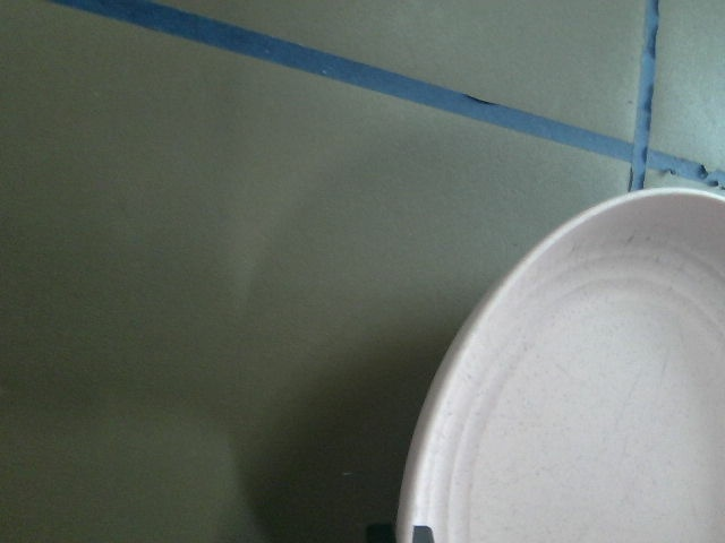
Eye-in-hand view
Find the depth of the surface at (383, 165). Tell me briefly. In camera coordinates, the surface at (383, 165) has a depth of 217 mm.
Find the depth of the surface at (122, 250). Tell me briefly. In camera coordinates, the surface at (122, 250) has a depth of 182 mm.
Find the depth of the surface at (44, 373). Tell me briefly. In camera coordinates, the surface at (44, 373) has a depth of 172 mm.
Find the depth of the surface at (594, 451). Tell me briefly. In camera coordinates, the surface at (594, 451) has a depth of 209 mm.
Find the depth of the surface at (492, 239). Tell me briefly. In camera coordinates, the surface at (492, 239) has a depth of 236 mm.
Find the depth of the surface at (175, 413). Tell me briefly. In camera coordinates, the surface at (175, 413) has a depth of 186 mm.
